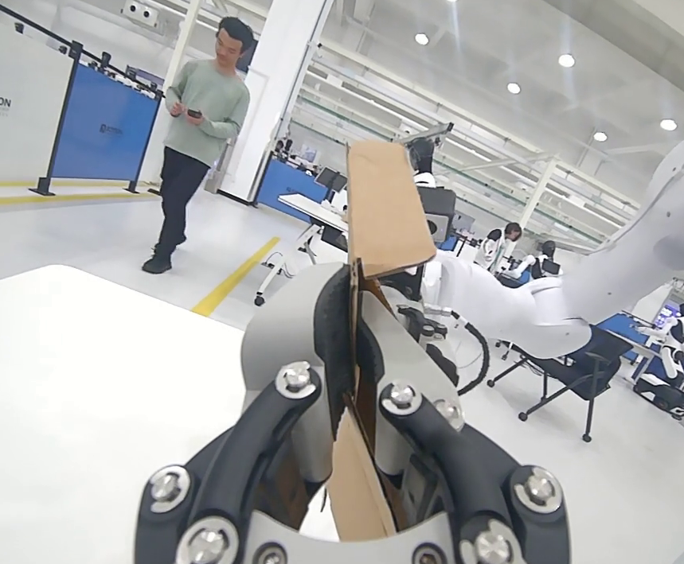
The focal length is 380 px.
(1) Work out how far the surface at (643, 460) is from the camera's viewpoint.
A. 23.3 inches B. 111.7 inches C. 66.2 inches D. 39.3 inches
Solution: B
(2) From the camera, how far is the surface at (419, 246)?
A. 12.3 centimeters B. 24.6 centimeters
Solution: A
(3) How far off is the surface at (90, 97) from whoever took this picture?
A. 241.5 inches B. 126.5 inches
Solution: B
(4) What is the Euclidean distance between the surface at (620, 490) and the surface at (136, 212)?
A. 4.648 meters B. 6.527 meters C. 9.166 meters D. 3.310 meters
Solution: A
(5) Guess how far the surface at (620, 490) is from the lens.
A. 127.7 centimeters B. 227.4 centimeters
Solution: B
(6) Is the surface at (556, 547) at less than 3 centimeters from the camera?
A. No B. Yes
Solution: A
